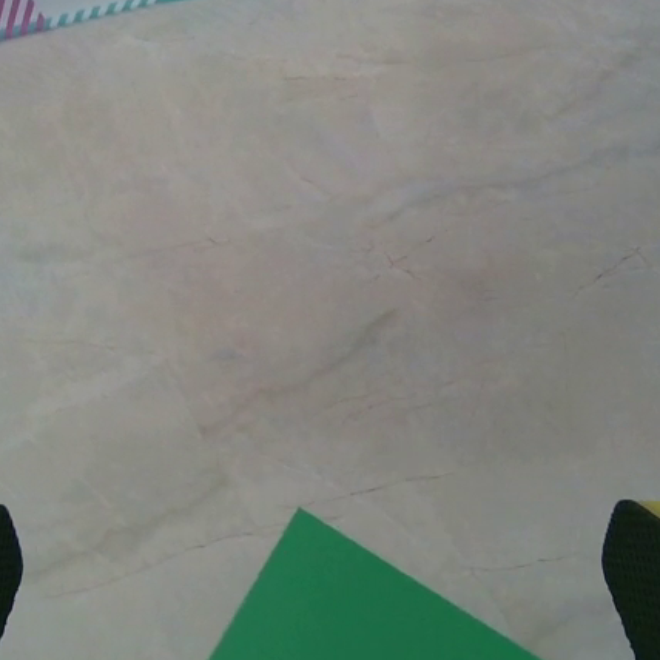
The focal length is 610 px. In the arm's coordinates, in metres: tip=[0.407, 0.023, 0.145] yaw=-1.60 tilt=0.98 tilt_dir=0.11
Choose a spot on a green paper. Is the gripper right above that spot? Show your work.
Green paper: pixel (330, 608)
Where the gripper would land: (388, 595)
Offset right in the picture ≈ -0.020 m
Offset up in the picture ≈ -0.004 m
Picture right, in the arm's axes = (cos(yaw), sin(yaw)) = (cos(-1.60), sin(-1.60)) = (-0.029, -1.000)
Picture up, in the arm's axes = (-sin(yaw), cos(yaw)) = (1.000, -0.029)
Move = offset right · picture right + offset up · picture up = -0.020 · (-0.029, -1.000) + (-0.004) · (1.000, -0.029) = (-0.003, 0.020) m
Goal = tip + move = (0.407, 0.023) + (-0.003, 0.020) = (0.404, 0.043) m
Length of the move = √((-0.003)² + 0.020²) = 0.02022 m
Lined up (within 0.02 m)? 0.02022 ≥ 0.02, so no
